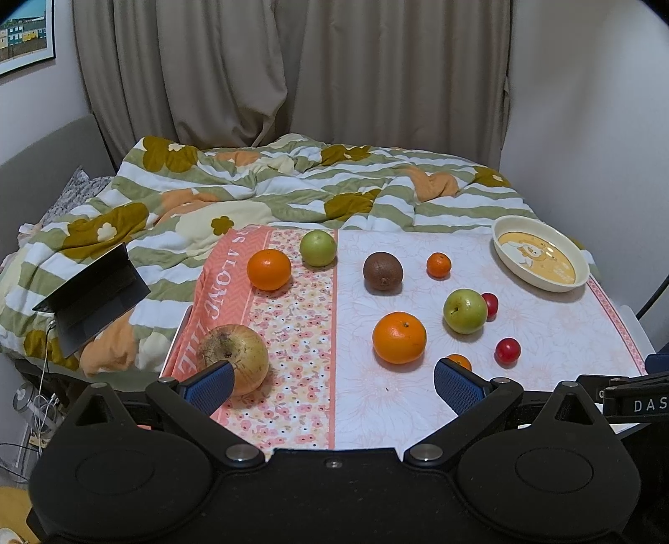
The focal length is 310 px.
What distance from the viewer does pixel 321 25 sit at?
3.345 ft

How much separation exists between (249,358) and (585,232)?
1.173m

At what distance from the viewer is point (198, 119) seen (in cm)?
122.0

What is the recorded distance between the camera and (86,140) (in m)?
1.050

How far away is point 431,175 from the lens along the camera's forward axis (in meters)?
1.107

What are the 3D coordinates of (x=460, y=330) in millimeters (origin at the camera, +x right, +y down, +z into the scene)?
(148, 44, 345)

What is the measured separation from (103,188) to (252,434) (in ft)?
4.308

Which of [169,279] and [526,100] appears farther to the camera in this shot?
[526,100]

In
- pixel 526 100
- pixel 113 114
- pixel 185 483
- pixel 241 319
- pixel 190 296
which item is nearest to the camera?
pixel 185 483

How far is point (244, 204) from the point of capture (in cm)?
86.9

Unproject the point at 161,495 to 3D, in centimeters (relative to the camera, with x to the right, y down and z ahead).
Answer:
(-3.2, 3.8, 4.2)

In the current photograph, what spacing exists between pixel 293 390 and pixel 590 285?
1.733 feet

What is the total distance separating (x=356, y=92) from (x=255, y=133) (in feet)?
1.753

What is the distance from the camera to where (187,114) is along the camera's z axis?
119.2cm

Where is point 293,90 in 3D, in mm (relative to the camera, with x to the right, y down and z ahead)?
(-195, -966, 1256)

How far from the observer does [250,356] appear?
0.277 metres

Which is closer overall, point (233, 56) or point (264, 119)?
point (233, 56)

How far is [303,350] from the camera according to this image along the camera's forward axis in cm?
34.7

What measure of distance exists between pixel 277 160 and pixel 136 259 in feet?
2.209

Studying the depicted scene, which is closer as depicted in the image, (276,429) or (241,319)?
(276,429)

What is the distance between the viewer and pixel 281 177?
1006mm

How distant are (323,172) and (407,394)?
1.002 meters

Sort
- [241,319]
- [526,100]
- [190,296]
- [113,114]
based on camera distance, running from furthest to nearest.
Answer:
[113,114] → [526,100] → [190,296] → [241,319]
